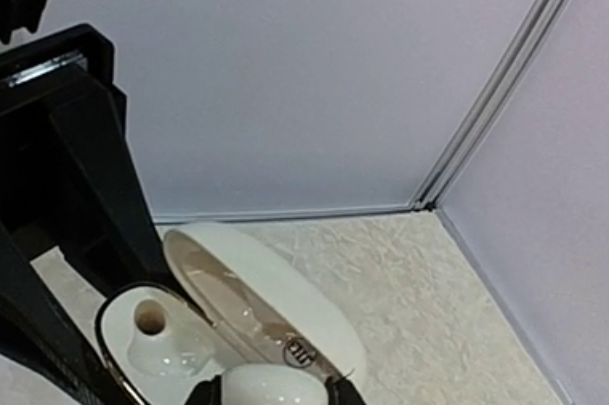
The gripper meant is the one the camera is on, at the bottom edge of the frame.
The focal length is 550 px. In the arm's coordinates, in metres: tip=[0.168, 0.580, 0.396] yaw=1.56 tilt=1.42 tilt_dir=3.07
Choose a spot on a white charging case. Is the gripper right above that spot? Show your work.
White charging case: pixel (255, 309)
Going straight down, the gripper lands at: (273, 404)
Error right in the picture ~ -0.005 m
Error up in the picture ~ 0.018 m
Picture right, in the arm's axes = (cos(yaw), sin(yaw)) = (cos(1.56), sin(1.56)) = (0.011, 1.000)
Picture up, in the arm's axes = (-sin(yaw), cos(yaw)) = (-1.000, 0.011)
Move = error right * picture right + error up * picture up = -0.005 * (0.011, 1.000) + 0.018 * (-1.000, 0.011) = (-0.018, -0.005) m
New position = tip + move = (0.168, 0.580) + (-0.018, -0.005) = (0.150, 0.575) m
Length of the move = sqrt((-0.018)**2 + (-0.005)**2) = 0.019 m
Lined up (within 0.02 m)? 0.019 < 0.02, so yes
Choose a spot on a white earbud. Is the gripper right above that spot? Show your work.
White earbud: pixel (273, 404)
Going straight down, the gripper lands at: (273, 404)
Error right in the picture ~ -0.005 m
Error up in the picture ~ -0.006 m
Picture right, in the arm's axes = (cos(yaw), sin(yaw)) = (cos(1.56), sin(1.56)) = (0.011, 1.000)
Picture up, in the arm's axes = (-sin(yaw), cos(yaw)) = (-1.000, 0.011)
Move = error right * picture right + error up * picture up = -0.005 * (0.011, 1.000) + (-0.006) * (-1.000, 0.011) = (0.006, -0.005) m
New position = tip + move = (0.168, 0.580) + (0.006, -0.005) = (0.174, 0.575) m
Length of the move = sqrt(0.006**2 + (-0.005)**2) = 0.008 m
Lined up (within 0.02 m)? 0.008 < 0.02, so yes
